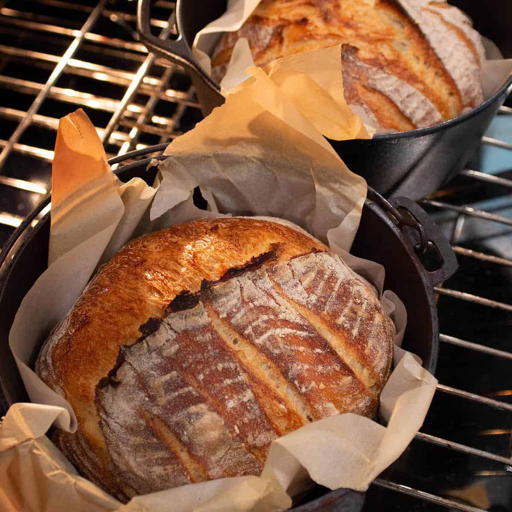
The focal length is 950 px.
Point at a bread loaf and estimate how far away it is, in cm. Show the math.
Pixel: (212, 353)
Edges: (56, 432), (376, 294)
Size in pixels = sqrt((376 - 56)**2 + (432 - 294)**2) = 348 px
Actual size ~ 21.5 cm
Depth = focal length * actual size / size in pixels = 950 * 21.5 / 348 = 58.7 cm
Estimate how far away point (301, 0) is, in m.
0.78
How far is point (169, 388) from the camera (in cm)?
57.0
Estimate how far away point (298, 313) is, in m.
0.60
